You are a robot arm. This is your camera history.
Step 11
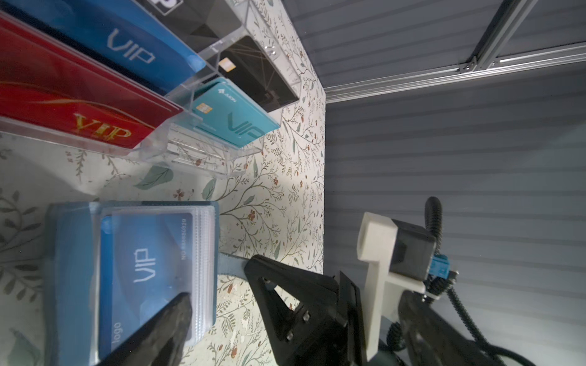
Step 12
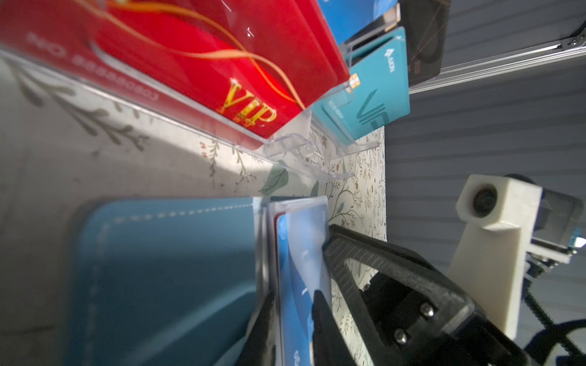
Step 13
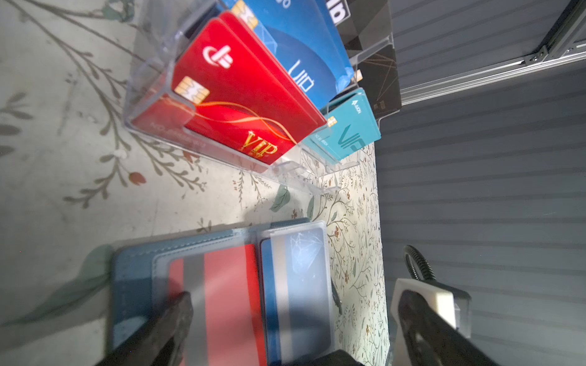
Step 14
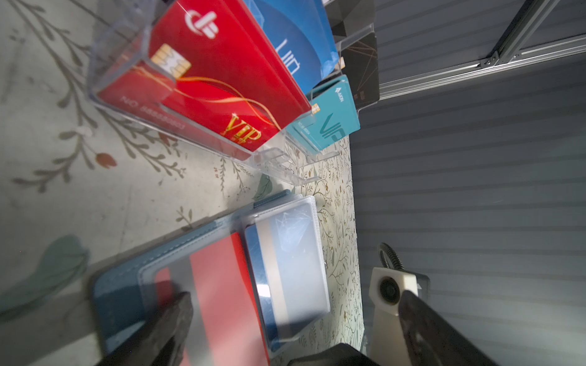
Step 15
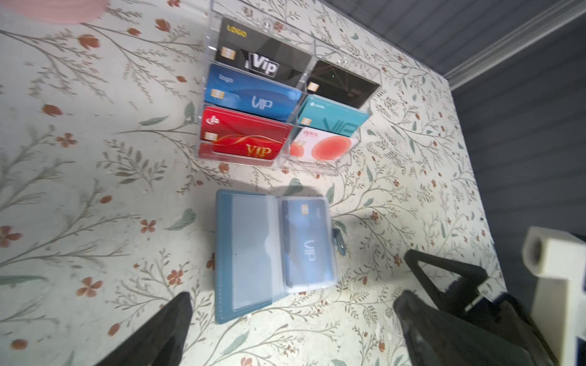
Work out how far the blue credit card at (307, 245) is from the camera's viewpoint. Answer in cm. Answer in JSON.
{"result_cm": 23.4}
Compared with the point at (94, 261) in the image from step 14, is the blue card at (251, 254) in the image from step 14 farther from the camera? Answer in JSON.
{"result": true}
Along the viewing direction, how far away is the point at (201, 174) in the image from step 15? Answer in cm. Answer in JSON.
{"result_cm": 22.3}
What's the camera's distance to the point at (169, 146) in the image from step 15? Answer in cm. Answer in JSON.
{"result_cm": 21.5}
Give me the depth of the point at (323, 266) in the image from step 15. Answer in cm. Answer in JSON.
{"result_cm": 23.5}
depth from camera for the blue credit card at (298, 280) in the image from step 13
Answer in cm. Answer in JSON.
{"result_cm": 14.9}
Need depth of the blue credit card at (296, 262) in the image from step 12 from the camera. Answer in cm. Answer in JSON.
{"result_cm": 10.6}
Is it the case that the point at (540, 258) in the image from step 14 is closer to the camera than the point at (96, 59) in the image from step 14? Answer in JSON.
{"result": false}
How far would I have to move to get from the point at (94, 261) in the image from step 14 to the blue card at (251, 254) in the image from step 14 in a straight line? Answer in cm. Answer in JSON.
{"result_cm": 7.4}
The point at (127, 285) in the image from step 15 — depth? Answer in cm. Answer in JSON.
{"result_cm": 17.3}
